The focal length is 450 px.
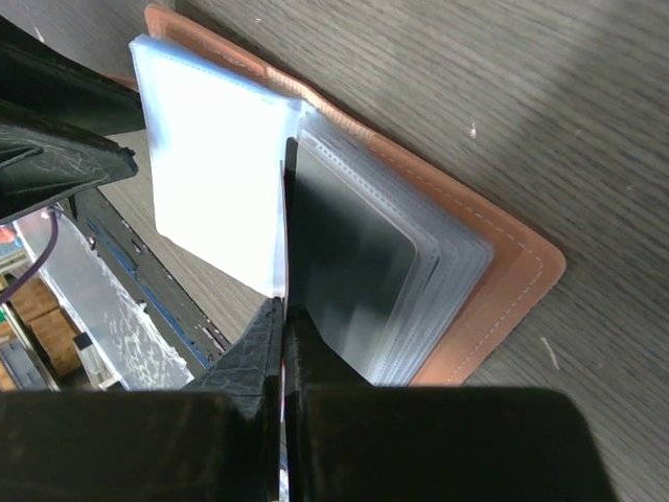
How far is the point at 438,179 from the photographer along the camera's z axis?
0.119m

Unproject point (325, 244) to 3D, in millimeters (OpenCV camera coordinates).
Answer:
(-3, -2, 138)

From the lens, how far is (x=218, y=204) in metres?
0.178

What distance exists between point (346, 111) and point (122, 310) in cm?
41.1

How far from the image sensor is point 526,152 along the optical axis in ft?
0.337

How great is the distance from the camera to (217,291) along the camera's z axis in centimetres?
26.4

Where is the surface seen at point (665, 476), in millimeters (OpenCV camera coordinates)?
(81, 55, 117)

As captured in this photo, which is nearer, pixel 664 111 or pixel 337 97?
pixel 664 111

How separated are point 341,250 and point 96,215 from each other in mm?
321

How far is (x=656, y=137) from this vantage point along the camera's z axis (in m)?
0.086

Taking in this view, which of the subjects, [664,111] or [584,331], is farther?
[584,331]

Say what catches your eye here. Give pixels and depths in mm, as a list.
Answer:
- holder (496, 283): 118 mm

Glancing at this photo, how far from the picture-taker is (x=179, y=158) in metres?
0.174

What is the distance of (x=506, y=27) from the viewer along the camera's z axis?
0.308 feet

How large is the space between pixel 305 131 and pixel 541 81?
60 millimetres

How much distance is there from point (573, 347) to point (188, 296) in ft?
0.808

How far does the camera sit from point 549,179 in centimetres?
10.2

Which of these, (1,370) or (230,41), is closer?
(230,41)
